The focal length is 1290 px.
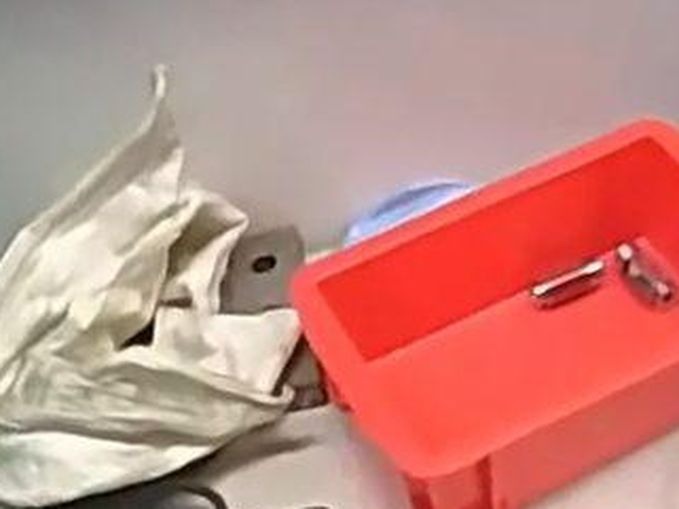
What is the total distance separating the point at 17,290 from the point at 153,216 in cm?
5.5

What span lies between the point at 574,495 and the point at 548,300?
79 millimetres

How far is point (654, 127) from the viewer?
0.451 meters

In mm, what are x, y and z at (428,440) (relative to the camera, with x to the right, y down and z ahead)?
(26, 54, 375)

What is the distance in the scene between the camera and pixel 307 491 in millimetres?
444

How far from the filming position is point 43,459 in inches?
16.49

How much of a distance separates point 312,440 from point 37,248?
12.0cm

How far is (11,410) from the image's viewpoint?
0.414 metres

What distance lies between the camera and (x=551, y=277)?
0.468 meters

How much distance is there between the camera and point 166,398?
1.437 ft

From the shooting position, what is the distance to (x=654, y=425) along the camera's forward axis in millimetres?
425

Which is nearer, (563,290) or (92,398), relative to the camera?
(92,398)

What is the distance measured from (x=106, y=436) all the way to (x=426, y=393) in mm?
106

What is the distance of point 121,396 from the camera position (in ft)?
1.398

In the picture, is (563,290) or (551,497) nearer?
(551,497)

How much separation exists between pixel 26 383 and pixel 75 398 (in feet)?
0.063

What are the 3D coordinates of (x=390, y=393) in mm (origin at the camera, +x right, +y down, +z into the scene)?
(16, 43, 394)

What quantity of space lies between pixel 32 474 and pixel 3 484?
0.012 metres

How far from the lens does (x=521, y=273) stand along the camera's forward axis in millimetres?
473

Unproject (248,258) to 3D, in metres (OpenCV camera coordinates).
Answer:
(-0.035, 0.002, 0.500)
